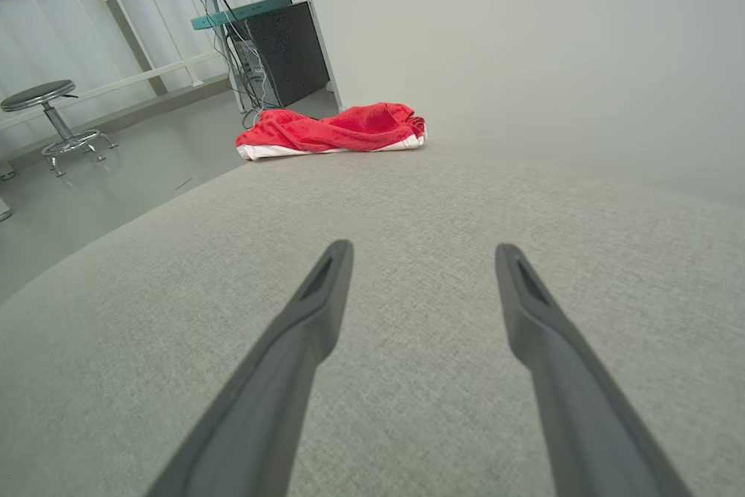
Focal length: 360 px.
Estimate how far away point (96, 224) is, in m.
1.34
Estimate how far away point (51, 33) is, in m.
2.12
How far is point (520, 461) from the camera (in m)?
0.14
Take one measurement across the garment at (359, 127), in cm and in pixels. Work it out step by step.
Actual size ≈ 27.0 cm
Edge pixels: (238, 136), (425, 123)
Apparent size = √((425 − 238)² + (136 − 123)²) = 187 px
